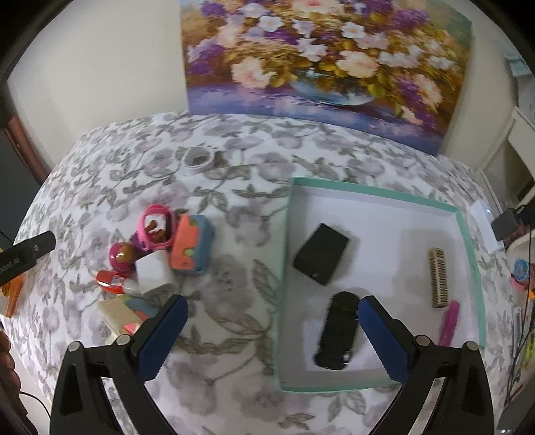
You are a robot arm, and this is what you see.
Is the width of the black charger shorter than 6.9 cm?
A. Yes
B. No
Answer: A
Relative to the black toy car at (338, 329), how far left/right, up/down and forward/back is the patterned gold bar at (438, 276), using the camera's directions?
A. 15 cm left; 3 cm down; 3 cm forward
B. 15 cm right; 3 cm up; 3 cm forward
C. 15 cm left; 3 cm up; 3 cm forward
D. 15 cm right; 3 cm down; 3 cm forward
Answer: B
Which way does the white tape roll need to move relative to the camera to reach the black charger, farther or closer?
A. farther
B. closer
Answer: B
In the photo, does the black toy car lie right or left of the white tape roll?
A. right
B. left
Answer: A
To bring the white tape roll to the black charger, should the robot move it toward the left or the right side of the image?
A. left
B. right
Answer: B
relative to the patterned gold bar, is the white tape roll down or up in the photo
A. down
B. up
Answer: B
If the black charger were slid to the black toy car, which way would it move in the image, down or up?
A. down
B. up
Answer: A
